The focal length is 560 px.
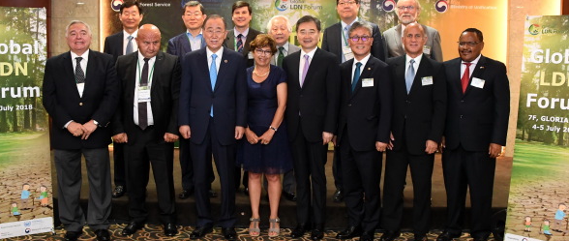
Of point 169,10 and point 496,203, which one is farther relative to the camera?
point 169,10

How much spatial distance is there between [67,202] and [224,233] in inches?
47.7

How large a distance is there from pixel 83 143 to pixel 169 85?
0.76 meters

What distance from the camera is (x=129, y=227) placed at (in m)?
4.34

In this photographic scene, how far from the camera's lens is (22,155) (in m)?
4.26

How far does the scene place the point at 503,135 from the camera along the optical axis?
3953 mm

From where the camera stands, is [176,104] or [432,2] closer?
[176,104]

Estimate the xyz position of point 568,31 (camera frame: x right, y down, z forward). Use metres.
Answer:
(1.98, -0.62, 3.87)

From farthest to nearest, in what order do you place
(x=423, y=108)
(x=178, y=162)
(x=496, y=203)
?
(x=178, y=162) → (x=496, y=203) → (x=423, y=108)

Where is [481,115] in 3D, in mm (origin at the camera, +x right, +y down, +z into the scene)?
(1415, -35, 3986)

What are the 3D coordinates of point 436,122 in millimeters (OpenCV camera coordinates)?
(1094, 14, 3983)

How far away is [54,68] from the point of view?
403 cm

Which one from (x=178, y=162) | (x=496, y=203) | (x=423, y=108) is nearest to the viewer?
(x=423, y=108)

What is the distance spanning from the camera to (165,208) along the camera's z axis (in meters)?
4.33

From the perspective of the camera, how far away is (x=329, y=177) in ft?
18.7

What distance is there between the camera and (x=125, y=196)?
4750mm

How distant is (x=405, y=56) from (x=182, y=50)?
188 cm

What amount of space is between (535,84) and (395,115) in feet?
3.38

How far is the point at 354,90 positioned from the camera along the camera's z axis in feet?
13.2

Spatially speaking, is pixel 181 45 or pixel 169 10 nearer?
pixel 181 45

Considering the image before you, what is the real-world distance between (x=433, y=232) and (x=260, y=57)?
6.60 feet

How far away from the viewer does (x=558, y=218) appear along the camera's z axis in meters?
3.91

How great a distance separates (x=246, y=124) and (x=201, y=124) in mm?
326
